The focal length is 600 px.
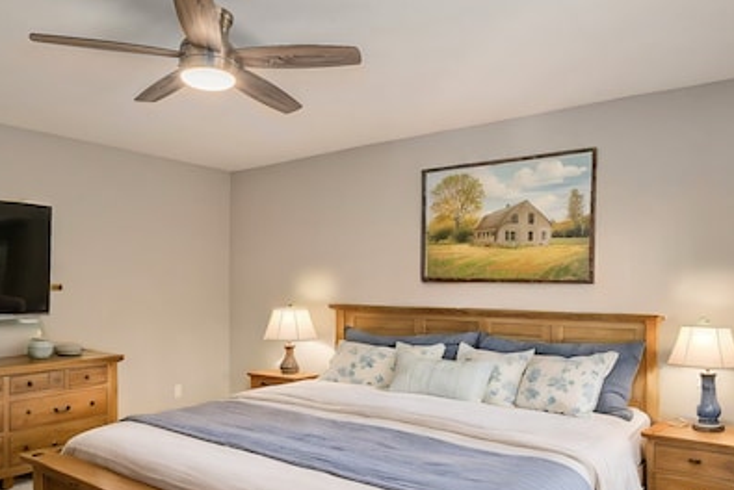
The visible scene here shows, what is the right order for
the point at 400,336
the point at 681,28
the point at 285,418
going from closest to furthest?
1. the point at 681,28
2. the point at 285,418
3. the point at 400,336

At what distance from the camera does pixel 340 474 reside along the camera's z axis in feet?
7.87

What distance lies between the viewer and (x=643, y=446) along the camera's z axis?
3282 millimetres

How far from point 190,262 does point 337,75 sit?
9.98ft

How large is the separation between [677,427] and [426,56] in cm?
255

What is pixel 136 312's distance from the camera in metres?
5.37

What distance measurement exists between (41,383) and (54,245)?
45.6 inches

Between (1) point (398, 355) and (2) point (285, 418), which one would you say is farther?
(1) point (398, 355)

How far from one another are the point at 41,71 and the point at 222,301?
122 inches

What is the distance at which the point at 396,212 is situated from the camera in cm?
499

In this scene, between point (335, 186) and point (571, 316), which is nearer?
point (571, 316)

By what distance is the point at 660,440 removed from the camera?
10.5 feet

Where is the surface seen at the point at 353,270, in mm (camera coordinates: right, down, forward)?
(-105, 226, 5256)

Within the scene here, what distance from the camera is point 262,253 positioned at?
5956mm

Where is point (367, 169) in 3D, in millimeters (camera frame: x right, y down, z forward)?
(10, -643, 5201)

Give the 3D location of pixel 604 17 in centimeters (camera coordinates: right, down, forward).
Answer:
(109, -103, 272)

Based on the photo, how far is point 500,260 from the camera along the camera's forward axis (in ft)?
14.4

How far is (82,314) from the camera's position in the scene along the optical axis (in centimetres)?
498

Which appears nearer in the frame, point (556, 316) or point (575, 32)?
point (575, 32)

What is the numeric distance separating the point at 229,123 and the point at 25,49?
150 cm

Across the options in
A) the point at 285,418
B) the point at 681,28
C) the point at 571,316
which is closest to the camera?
the point at 681,28

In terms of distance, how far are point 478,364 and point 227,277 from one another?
3315 millimetres

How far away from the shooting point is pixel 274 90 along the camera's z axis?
2.91 metres
